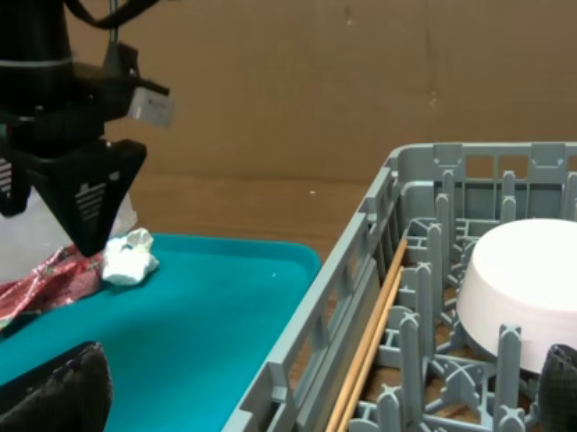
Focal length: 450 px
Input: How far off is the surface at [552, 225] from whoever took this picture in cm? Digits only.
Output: 29.2
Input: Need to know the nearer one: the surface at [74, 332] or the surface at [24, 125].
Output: surface at [24, 125]
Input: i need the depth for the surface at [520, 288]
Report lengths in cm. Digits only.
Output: 24.9
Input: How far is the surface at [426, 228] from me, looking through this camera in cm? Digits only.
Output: 46.5
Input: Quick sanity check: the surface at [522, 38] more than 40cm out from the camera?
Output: Yes
